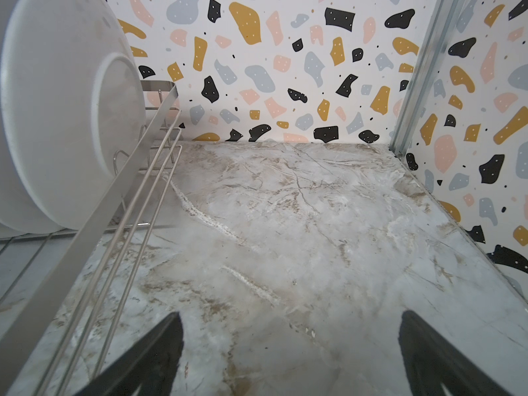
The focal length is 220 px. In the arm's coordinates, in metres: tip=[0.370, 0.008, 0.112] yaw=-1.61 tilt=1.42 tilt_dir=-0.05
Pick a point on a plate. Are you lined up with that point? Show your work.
Plate: at (58, 137)
Spot straight below the gripper: below the image
Error right in the image ~ -0.153 m
Error up in the image ~ 0.093 m
Image right, in the arm's axes = (cos(yaw), sin(yaw)) = (cos(-1.61), sin(-1.61)) = (-0.039, -0.999)
Image up, in the arm's axes = (-sin(yaw), cos(yaw)) = (0.999, -0.039)
Move = error right * image right + error up * image up = -0.153 * (-0.039, -0.999) + 0.093 * (0.999, -0.039) = (0.099, 0.149) m
Goal = tip + move = (0.370, 0.008) + (0.099, 0.149) = (0.469, 0.157) m
Distance to move = sqrt(0.099**2 + 0.149**2) = 0.179 m
Lined up (within 0.02 m)? 0.179 >= 0.02, so no
